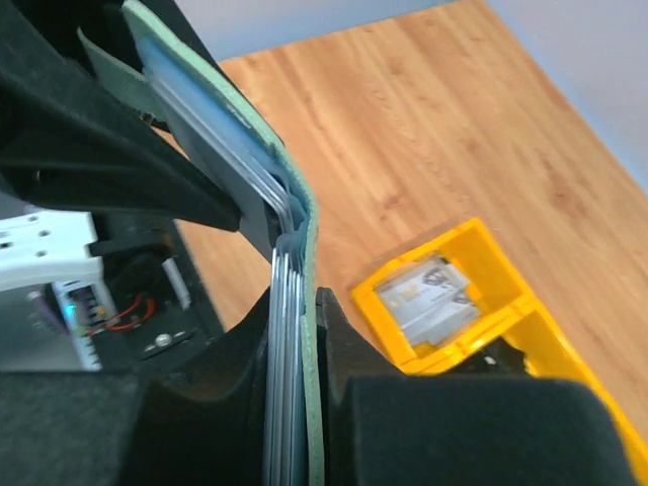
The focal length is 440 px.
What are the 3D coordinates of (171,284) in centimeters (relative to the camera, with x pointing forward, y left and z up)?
(51.3, 18.1, -4.9)

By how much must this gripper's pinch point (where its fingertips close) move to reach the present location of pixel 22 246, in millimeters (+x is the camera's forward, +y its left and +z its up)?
(204, 241, 16)

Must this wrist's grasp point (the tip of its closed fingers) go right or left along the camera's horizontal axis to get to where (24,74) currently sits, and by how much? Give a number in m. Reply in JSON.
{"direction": "left", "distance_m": 0.069}

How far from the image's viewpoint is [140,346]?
48.1 centimetres

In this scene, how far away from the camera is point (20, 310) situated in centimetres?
47.8

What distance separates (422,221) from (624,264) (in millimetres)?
321

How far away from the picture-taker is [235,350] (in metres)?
0.090

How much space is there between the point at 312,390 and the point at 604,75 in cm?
84.2

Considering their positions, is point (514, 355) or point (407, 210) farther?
point (407, 210)

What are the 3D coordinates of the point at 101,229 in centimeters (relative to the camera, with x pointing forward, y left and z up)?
(39.6, 20.4, 1.3)

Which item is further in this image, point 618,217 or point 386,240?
point 618,217

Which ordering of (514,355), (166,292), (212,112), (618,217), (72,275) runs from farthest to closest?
(618,217) → (514,355) → (166,292) → (72,275) → (212,112)

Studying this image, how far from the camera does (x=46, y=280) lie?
37.4cm

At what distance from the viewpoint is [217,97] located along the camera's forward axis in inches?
4.59

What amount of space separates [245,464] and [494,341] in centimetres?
54.2

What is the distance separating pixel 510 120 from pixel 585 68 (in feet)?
0.534

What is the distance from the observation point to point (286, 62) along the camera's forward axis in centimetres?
68.9

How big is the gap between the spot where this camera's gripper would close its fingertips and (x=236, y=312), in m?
0.390

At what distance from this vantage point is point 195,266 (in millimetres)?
535

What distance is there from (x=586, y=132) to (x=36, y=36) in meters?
0.844

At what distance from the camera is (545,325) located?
1.675ft

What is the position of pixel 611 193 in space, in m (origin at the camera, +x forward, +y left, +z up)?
(0.708, -0.467, 0.080)

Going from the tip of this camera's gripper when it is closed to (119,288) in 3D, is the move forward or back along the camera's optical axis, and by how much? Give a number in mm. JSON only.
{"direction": "forward", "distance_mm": 284}

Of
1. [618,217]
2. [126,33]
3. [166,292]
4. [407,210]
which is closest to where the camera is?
[126,33]

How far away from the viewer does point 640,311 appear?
24.79 inches

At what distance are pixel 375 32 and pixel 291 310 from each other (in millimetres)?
763

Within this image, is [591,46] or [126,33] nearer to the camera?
[126,33]
